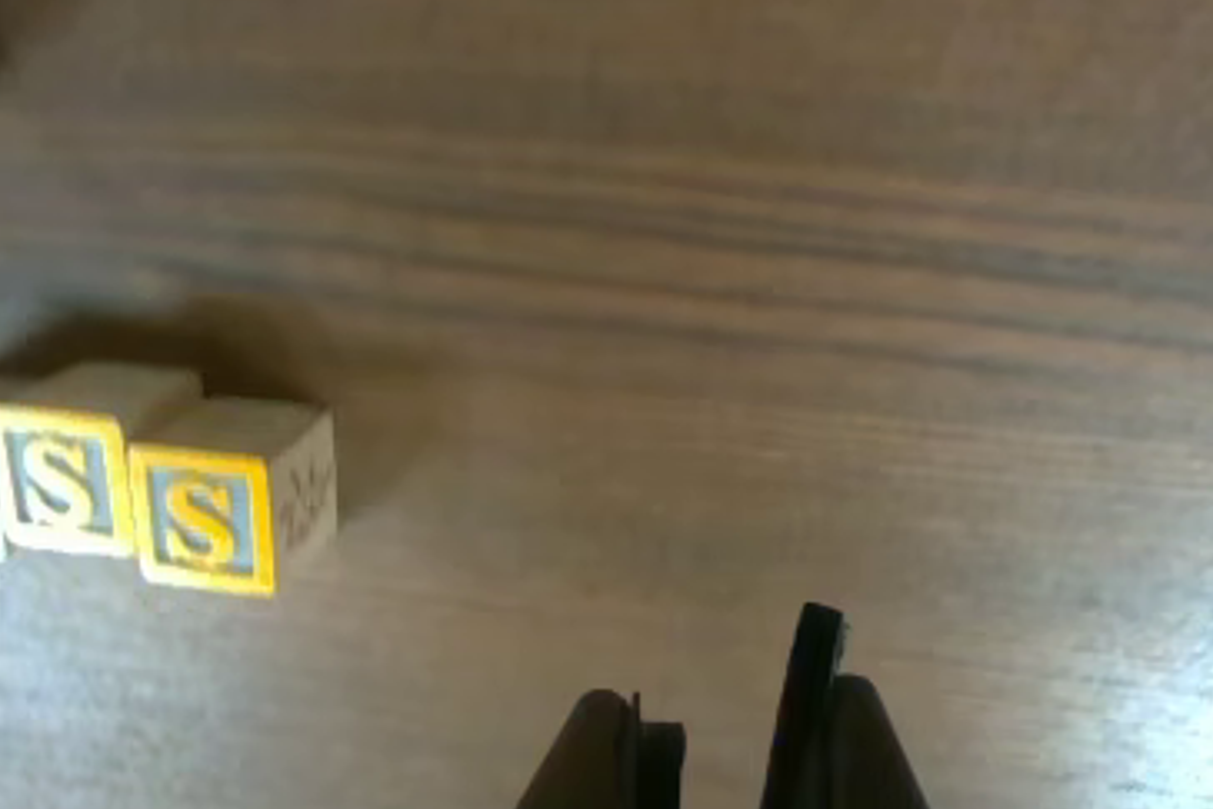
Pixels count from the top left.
Input: how wide the yellow-faced cube at (234, 464) is?
[A] 6.9 centimetres
[B] 4.0 centimetres
[C] 11.9 centimetres
[D] 2.3 centimetres
Output: B
